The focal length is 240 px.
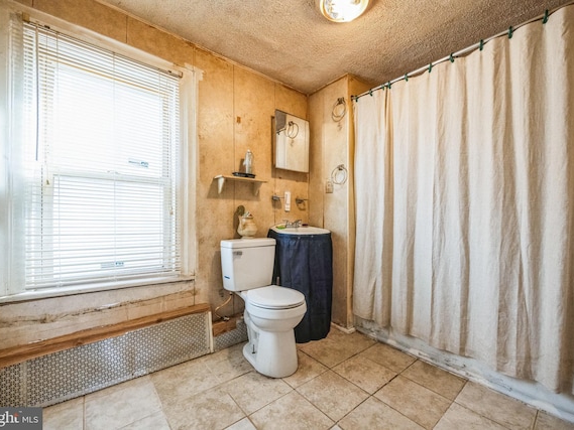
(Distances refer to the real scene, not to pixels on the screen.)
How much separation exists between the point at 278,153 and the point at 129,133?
3.79 feet

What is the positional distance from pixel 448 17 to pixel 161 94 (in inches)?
77.8

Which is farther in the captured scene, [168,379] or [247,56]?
[247,56]

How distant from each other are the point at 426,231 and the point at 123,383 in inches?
85.4

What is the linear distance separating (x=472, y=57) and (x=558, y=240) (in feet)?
3.76

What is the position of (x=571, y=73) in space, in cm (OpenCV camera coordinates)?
(137, -68, 111)

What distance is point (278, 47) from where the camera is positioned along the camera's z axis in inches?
72.8

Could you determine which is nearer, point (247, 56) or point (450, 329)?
point (450, 329)

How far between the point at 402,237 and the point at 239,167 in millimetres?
1426

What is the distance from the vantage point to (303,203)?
2511 mm

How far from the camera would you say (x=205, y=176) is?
75.6 inches

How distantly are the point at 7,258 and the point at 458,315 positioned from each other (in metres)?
2.55

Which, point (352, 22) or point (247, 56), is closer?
point (352, 22)

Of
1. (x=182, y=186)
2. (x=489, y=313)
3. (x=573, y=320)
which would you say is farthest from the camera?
(x=182, y=186)

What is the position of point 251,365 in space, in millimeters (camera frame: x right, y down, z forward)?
(-237, 1033, 1679)

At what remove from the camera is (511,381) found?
1.34 m

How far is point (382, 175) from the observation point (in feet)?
6.21

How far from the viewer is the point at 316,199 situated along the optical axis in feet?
8.07

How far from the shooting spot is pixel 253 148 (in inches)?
86.0

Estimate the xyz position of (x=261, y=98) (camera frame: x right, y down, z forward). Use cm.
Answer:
(-22, -107, 223)

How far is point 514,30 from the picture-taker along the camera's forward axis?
128 cm

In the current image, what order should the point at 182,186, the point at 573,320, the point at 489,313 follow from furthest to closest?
the point at 182,186 > the point at 489,313 > the point at 573,320

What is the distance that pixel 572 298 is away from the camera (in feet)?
3.70
